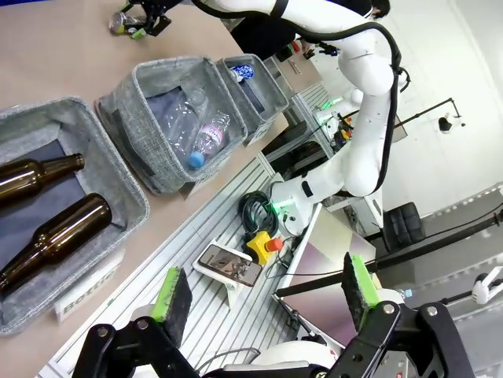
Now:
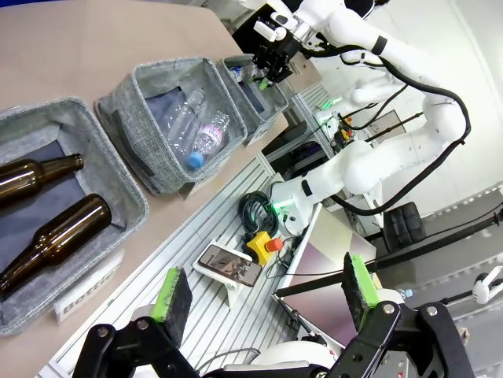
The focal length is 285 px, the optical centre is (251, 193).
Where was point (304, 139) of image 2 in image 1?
[304, 139]
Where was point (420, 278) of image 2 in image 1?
[419, 278]
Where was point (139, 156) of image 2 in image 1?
[140, 155]
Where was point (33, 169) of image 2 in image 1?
[33, 169]
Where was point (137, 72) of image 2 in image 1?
[138, 72]
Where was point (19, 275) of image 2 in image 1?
[18, 273]
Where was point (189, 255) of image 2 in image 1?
[189, 255]
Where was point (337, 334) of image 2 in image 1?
[337, 334]
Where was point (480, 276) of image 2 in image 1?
[480, 277]
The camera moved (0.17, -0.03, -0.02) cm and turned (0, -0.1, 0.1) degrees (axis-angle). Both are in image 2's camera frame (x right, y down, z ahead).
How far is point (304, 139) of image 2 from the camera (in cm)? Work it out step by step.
Same point in image 1: (304, 139)
Lens distortion: small
Without the rotation = (304, 139) rotated by (0, 0.1, -0.1) degrees = (304, 139)
Disparity in x = 304 - 304 = 0 px, too small to triangulate
Depth by eye ≈ 199.4 cm
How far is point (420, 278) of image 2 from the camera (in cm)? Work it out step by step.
Same point in image 1: (419, 278)
Lens distortion: too large to triangulate
Depth by eye ≈ 265.1 cm
